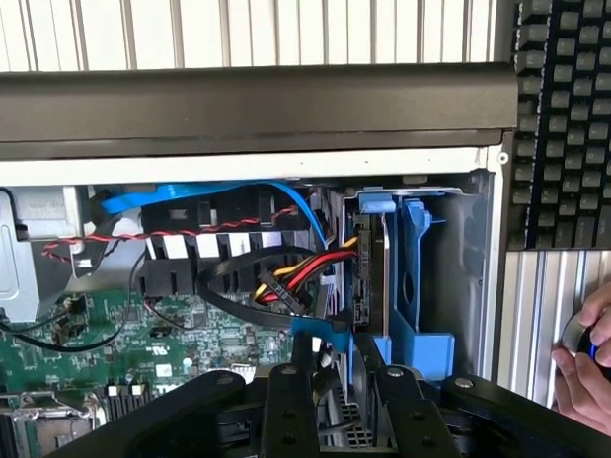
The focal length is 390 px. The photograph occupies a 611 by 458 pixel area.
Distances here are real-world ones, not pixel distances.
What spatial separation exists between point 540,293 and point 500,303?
226 mm

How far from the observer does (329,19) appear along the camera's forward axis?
33.0 centimetres

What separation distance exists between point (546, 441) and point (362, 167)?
0.120 meters

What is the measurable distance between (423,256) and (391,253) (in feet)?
0.123

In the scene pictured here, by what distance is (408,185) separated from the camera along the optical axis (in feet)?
0.618

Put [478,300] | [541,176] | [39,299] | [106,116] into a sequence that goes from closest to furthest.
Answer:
1. [106,116]
2. [478,300]
3. [39,299]
4. [541,176]

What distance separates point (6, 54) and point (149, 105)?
0.838 ft

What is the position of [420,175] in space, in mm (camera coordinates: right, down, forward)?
(53, -25, 179)

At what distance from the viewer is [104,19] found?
32.0cm

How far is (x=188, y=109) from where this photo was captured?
0.164 metres

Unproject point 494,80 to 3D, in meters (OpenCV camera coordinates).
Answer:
(0.082, -0.065, 0.170)

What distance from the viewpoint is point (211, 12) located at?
0.325m

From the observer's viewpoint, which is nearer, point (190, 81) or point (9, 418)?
point (190, 81)

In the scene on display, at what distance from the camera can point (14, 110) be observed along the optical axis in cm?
16.2

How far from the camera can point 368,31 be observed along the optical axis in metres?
0.333

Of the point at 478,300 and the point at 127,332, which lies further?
the point at 127,332

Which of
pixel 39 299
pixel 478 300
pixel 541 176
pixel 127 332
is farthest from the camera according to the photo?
pixel 127 332

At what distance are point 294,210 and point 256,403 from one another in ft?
0.510

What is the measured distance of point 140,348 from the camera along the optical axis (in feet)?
1.121

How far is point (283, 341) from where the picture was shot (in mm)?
345

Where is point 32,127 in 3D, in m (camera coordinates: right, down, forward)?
(-0.115, -0.043, 0.162)

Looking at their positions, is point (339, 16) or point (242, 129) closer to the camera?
point (242, 129)
